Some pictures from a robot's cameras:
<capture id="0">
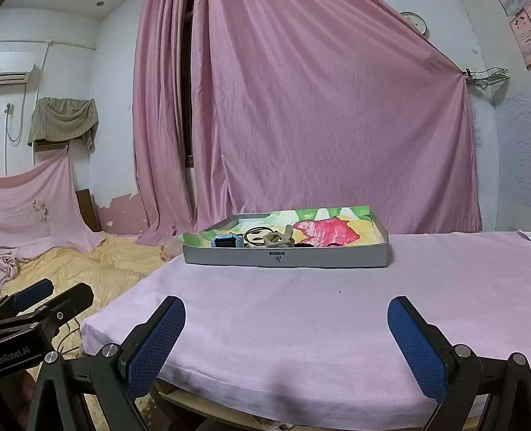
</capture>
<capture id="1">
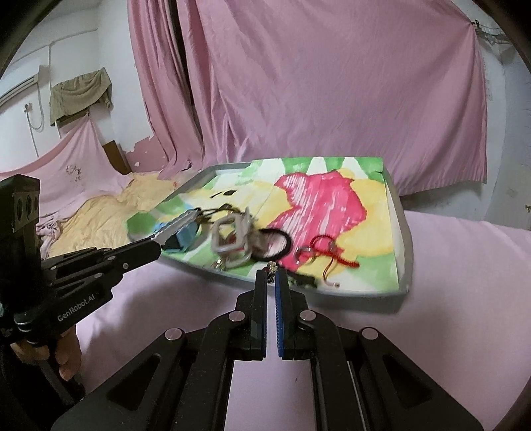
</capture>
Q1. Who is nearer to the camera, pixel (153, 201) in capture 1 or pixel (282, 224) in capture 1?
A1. pixel (282, 224) in capture 1

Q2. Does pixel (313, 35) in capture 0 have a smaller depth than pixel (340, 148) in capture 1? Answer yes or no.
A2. no

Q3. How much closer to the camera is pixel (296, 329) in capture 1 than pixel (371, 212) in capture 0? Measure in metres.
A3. 0.440 m

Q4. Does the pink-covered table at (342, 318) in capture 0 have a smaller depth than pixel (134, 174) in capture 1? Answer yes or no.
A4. yes

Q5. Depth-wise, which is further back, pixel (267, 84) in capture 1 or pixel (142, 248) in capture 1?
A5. pixel (267, 84) in capture 1

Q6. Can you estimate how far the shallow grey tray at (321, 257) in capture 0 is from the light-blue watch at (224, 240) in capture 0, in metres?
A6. 0.167 m

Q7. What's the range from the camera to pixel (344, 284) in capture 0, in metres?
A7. 0.285 m

